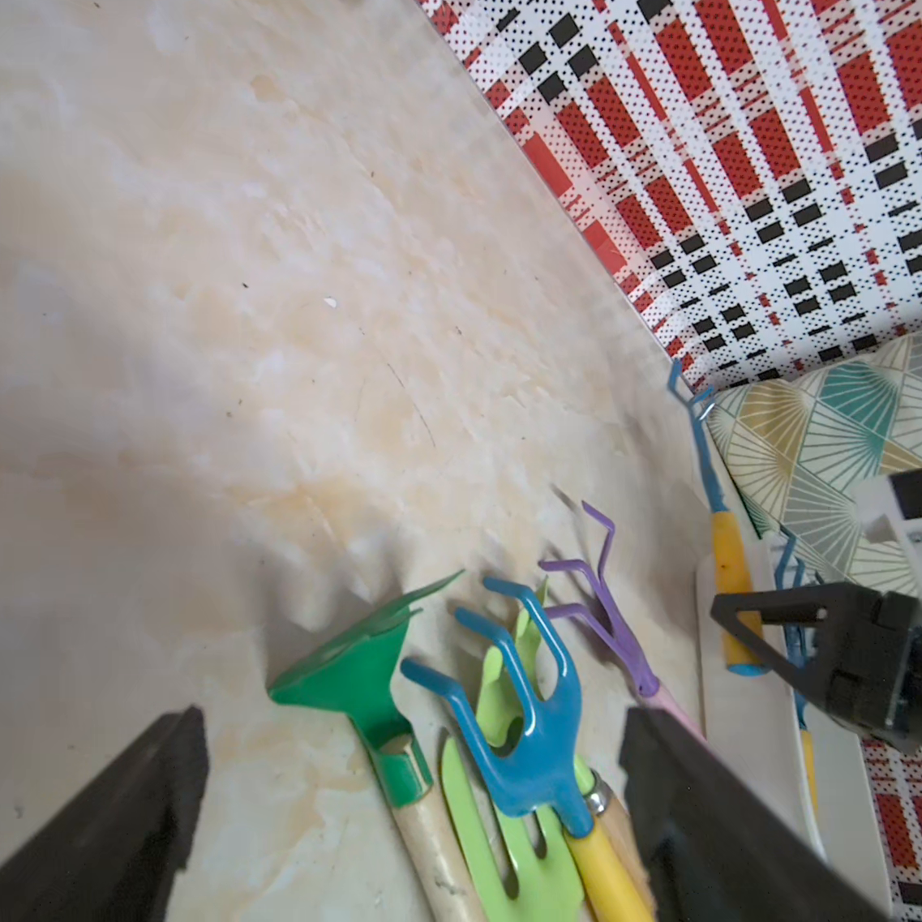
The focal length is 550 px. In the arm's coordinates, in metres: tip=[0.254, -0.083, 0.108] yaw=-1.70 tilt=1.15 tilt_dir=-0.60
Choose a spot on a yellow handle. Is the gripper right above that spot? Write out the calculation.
Yellow handle: pixel (606, 879)
Going straight down, the gripper lands at: (163, 738)
Gap right in the picture ≈ 0.206 m
Gap up in the picture ≈ -0.055 m
Picture right, in the arm's axes = (cos(yaw), sin(yaw)) = (cos(-1.70), sin(-1.70)) = (-0.129, -0.992)
Picture up, in the arm's axes = (-sin(yaw), cos(yaw)) = (0.992, -0.129)
Move = gap right · picture right + gap up · picture up = 0.206 · (-0.129, -0.992) + (-0.055) · (0.992, -0.129) = (-0.081, -0.197) m
Target = tip + move = (0.254, -0.083) + (-0.081, -0.197) = (0.173, -0.280) m
Length of the move = √((-0.081)² + (-0.197)²) = 0.213 m
Lined up (within 0.02 m)? 0.213 ≥ 0.02, so no
